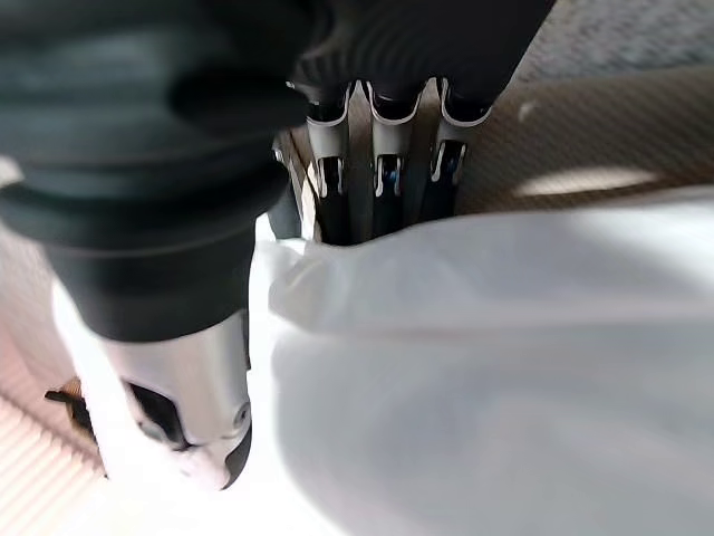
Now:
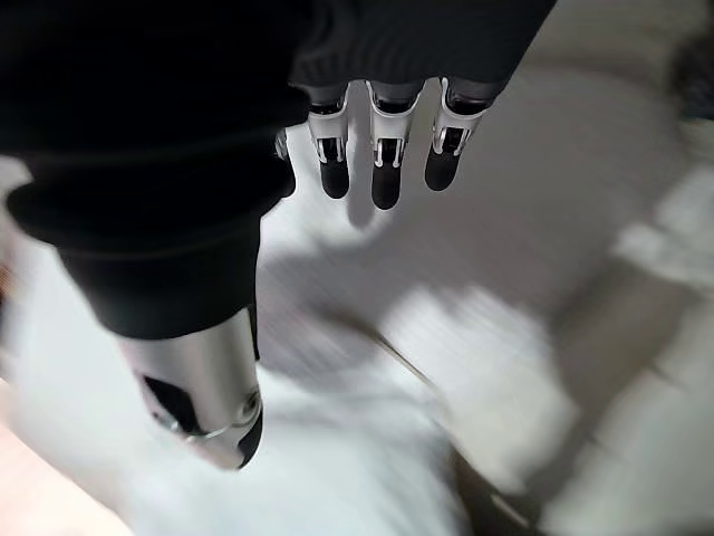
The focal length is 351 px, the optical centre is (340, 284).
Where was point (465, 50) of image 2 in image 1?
on the gripper
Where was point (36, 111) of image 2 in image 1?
on the gripper
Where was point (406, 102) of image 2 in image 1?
on the gripper
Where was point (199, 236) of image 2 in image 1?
on the gripper
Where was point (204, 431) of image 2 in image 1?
on the gripper
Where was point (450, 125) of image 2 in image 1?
on the gripper
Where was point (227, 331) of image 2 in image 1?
on the gripper
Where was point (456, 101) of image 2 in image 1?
on the gripper
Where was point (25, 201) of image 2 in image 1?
on the gripper
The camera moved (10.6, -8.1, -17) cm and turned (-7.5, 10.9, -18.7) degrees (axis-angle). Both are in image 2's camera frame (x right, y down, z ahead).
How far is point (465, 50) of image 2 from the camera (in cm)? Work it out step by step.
Same point in image 1: it moves with the camera, so can't triangulate
Estimated depth ~ 8.4 cm
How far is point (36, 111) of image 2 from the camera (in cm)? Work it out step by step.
Same point in image 1: it moves with the camera, so can't triangulate
Estimated depth ~ 5.6 cm
